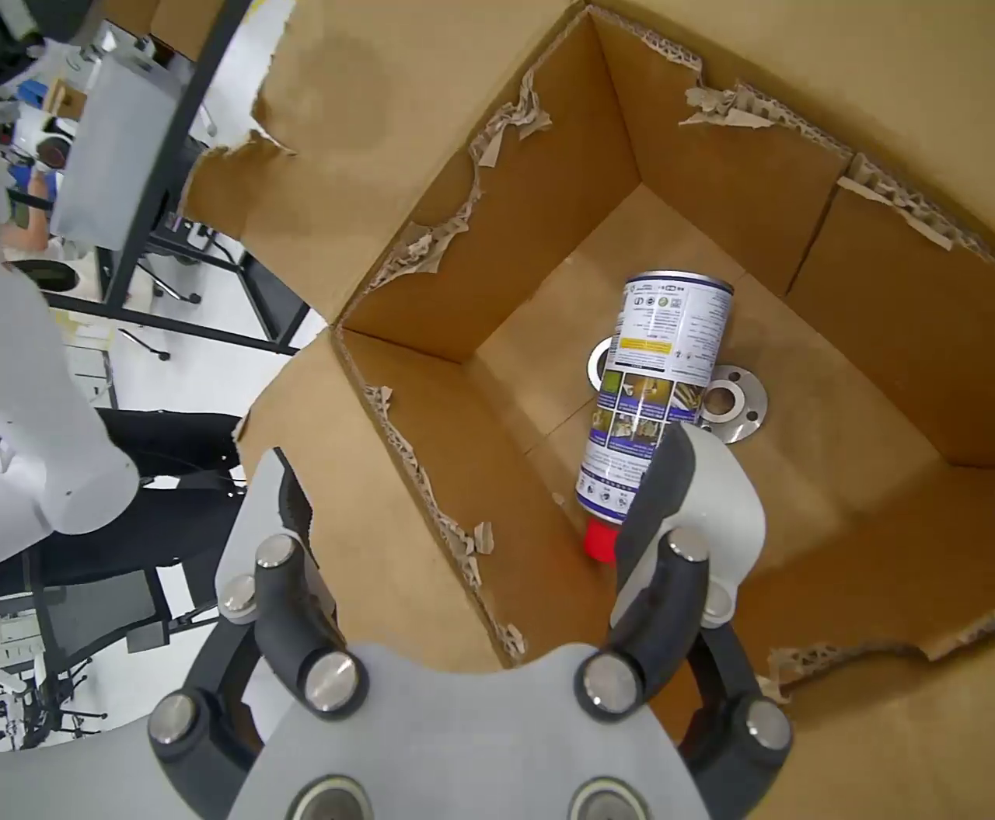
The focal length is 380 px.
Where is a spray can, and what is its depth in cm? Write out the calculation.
Location: (655, 387)
Endpoints: (608, 560), (684, 271)
Size in the image = sqrt((684 - 608)^2 + (560 - 271)^2) = 299 px
Actual size ≈ 20.0 cm
Distance from the camera = focal length * actual size / size in the image = 380 * 20.0 / 299 = 25.4 cm
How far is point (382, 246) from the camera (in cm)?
23.8
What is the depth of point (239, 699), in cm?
6.5
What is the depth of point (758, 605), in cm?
21.4
